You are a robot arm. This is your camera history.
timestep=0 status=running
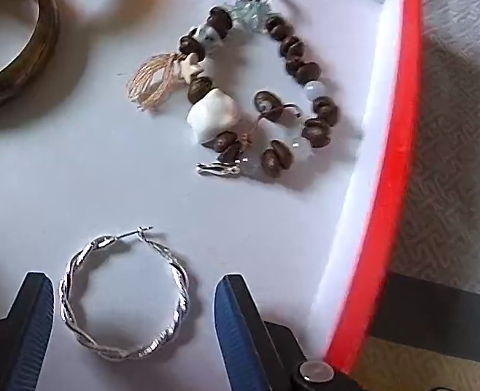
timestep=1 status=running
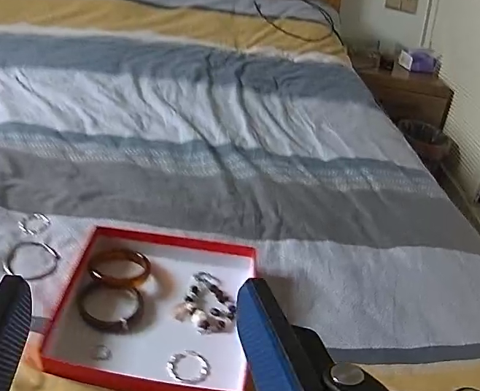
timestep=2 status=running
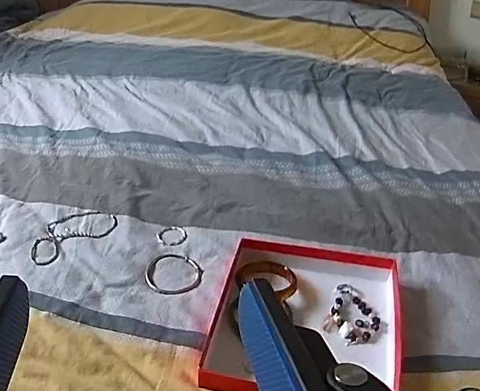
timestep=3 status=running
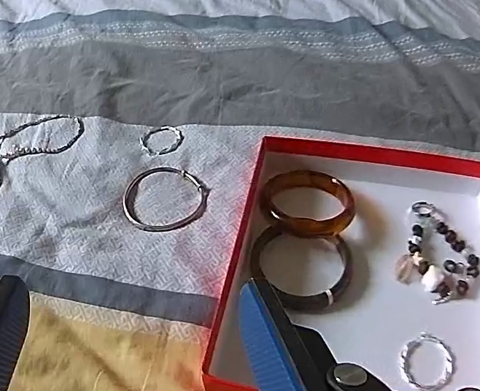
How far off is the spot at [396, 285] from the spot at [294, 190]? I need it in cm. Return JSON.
{"estimate_cm": 11.7}
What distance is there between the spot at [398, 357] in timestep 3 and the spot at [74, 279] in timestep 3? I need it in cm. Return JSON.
{"estimate_cm": 23.9}
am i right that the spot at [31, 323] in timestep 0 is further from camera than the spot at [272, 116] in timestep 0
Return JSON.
{"estimate": false}
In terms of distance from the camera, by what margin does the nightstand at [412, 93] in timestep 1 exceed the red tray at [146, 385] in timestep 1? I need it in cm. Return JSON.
{"estimate_cm": 138.3}
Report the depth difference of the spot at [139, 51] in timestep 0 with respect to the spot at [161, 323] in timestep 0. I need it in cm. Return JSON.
{"estimate_cm": 2.9}
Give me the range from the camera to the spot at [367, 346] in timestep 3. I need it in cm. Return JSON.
{"estimate_cm": 28.6}
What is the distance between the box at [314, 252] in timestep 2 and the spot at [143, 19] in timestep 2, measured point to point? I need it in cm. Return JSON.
{"estimate_cm": 128.6}
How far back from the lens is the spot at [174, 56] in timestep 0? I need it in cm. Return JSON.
{"estimate_cm": 15.3}
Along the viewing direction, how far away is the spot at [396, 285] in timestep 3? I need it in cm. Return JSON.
{"estimate_cm": 31.5}
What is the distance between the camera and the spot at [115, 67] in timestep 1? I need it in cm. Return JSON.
{"estimate_cm": 113.1}
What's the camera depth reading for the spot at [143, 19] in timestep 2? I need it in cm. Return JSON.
{"estimate_cm": 154.2}
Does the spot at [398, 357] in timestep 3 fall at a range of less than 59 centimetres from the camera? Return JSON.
{"estimate": true}
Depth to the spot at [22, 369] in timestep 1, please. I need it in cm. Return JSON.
{"estimate_cm": 39.7}
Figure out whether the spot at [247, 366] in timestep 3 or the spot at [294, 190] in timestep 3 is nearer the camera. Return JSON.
{"estimate": "spot at [247, 366] in timestep 3"}
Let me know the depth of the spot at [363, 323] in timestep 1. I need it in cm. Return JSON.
{"estimate_cm": 52.1}
